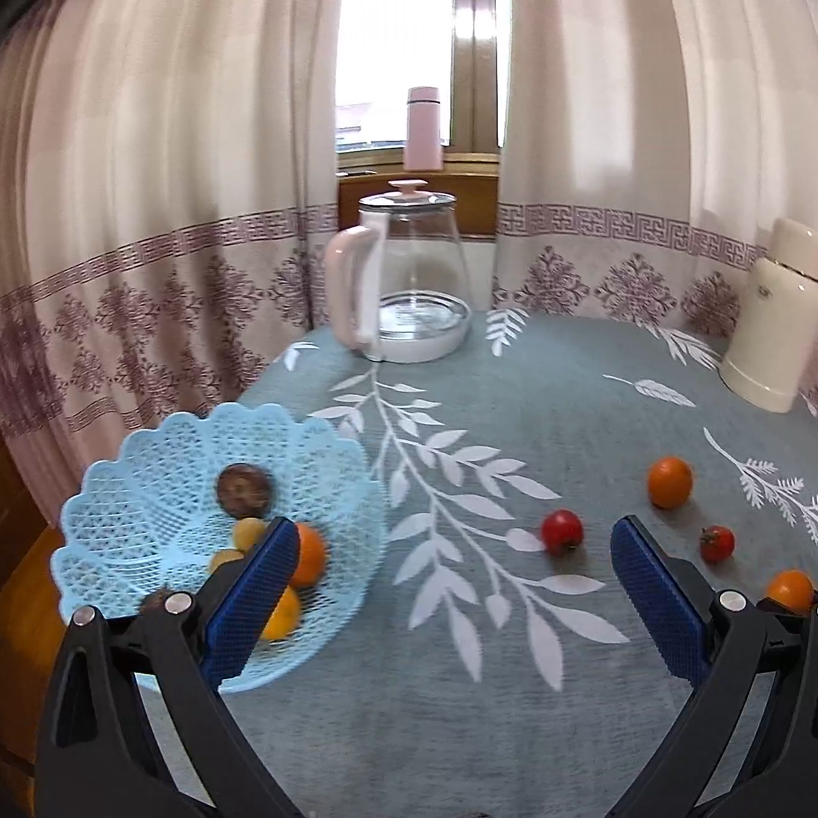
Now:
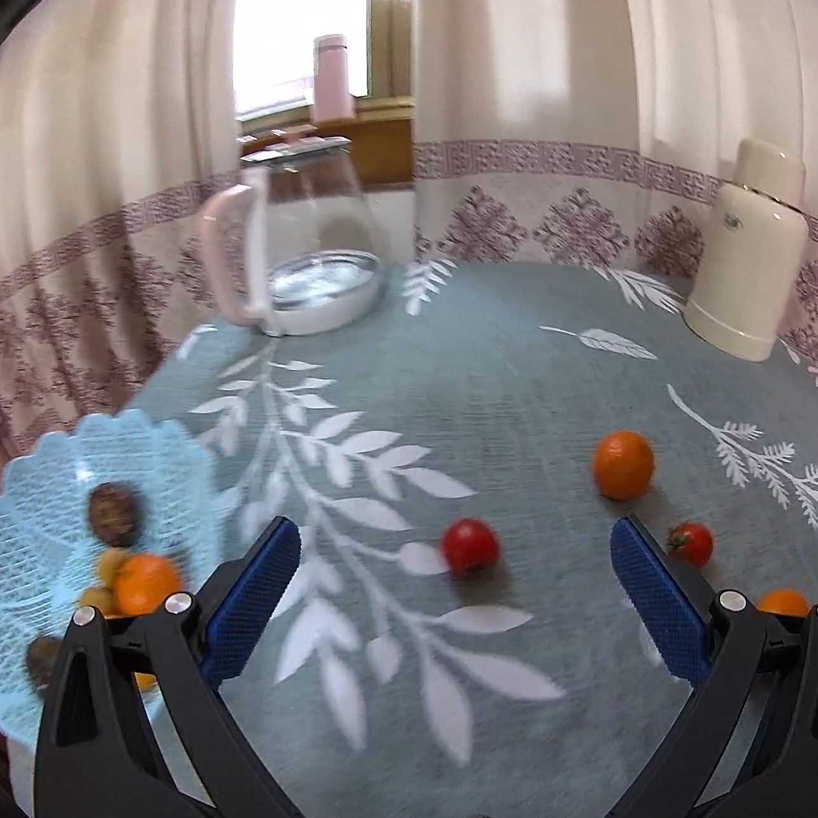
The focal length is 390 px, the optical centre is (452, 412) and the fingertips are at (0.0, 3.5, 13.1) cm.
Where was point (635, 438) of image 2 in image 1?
[679, 462]
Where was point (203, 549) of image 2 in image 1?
[341, 524]
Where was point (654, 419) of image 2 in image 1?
[692, 453]
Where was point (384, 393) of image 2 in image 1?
[483, 417]
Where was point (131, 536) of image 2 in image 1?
[262, 511]
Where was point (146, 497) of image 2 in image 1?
[277, 480]
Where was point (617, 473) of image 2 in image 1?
[665, 487]
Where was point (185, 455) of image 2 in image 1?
[327, 447]
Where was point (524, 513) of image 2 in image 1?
[597, 513]
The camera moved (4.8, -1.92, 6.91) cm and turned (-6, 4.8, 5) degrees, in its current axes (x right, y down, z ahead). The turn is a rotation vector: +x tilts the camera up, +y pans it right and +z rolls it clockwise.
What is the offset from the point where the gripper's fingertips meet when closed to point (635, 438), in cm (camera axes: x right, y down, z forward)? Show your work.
Same point in image 1: (679, 462)
Lens distortion: too large to triangulate
Estimated depth: about 20.6 cm
Right of the camera: about 10.6 cm
Down from the camera: about 1.5 cm
From the fingertips = (right, down, depth) - fingertips = (10.6, 1.5, 20.6) - (0.0, 3.5, 13.1) = (10.6, -2.0, 7.5) cm
Would the fingertips close on that exact spot? no
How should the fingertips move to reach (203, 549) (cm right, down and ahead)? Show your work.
Same point in image 1: (341, 524)
Lens distortion: too large to triangulate
Estimated depth: about 15.7 cm
Right of the camera: about -12.4 cm
Down from the camera: about 6.9 cm
From the fingertips = (right, down, depth) - fingertips = (-12.4, 6.9, 15.7) - (0.0, 3.5, 13.1) = (-12.4, 3.4, 2.6) cm
Would the fingertips close on that exact spot? no
